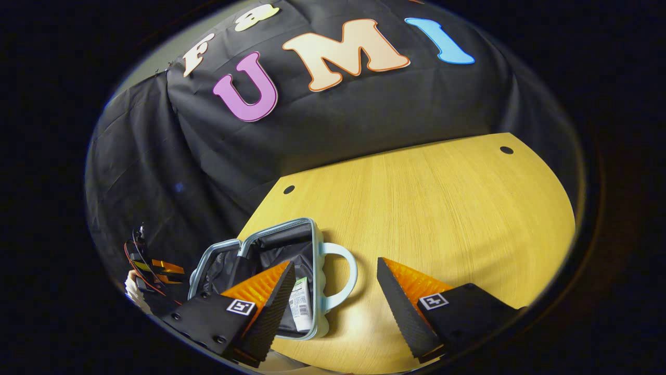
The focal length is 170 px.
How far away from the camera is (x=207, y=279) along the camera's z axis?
0.330m

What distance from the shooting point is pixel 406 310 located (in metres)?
0.067

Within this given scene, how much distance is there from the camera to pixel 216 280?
0.326 meters

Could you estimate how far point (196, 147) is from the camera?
2.157 feet

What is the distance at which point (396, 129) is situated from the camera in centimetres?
53.5

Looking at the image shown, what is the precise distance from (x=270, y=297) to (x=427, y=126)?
66.6 centimetres

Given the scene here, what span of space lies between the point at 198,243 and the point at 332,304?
2.576 feet

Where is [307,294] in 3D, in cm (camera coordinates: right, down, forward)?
(-4.7, 20.7, 24.8)

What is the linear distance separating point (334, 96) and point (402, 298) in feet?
1.978

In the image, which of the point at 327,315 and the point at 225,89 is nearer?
the point at 327,315

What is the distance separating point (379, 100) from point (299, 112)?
284 millimetres

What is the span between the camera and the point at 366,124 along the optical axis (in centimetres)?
54.0

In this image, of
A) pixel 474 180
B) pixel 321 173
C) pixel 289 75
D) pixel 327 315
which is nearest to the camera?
pixel 327 315

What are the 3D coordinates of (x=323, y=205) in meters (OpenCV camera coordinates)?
(-0.032, 0.044, 0.509)

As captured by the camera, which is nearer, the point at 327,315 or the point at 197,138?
the point at 327,315

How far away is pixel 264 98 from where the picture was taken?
1.611ft

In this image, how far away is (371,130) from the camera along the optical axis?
1.818 feet

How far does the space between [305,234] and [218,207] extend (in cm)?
72.0

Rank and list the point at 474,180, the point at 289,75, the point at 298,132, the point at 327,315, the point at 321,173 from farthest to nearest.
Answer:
the point at 321,173, the point at 298,132, the point at 289,75, the point at 474,180, the point at 327,315

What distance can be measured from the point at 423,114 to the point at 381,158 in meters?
0.252

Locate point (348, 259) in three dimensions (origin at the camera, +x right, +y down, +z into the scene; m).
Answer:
(0.027, 0.140, 0.286)

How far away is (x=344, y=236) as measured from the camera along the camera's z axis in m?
0.387

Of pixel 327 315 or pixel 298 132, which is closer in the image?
pixel 327 315
